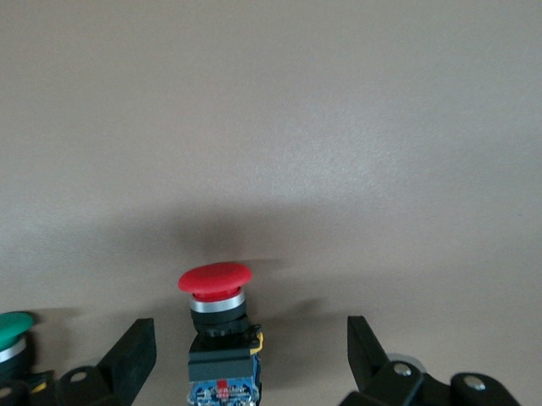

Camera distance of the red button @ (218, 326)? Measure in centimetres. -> About 17.4 cm.
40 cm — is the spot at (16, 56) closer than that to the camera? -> Yes.
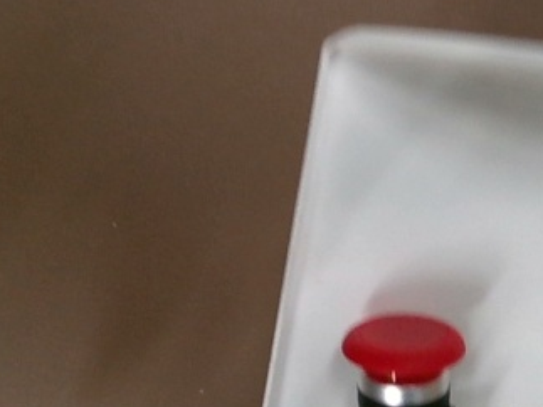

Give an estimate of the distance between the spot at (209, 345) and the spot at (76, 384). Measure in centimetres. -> About 8.1 cm.
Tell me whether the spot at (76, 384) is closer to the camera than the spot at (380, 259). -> No.
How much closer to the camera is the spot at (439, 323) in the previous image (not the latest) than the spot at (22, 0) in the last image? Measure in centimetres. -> 16.9 cm.
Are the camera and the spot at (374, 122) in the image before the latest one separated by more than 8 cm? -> Yes.
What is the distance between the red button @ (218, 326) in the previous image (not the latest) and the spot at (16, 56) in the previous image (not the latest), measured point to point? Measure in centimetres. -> About 19.8 cm.
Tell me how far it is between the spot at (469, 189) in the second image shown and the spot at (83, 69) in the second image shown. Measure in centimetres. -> About 23.7 cm.
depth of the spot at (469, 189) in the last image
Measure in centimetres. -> About 21.5 cm.
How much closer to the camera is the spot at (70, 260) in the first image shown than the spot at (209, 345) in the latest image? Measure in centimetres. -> 19.0 cm.
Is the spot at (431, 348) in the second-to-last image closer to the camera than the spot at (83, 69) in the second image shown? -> Yes.
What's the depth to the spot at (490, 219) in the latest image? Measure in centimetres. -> About 21.7 cm.
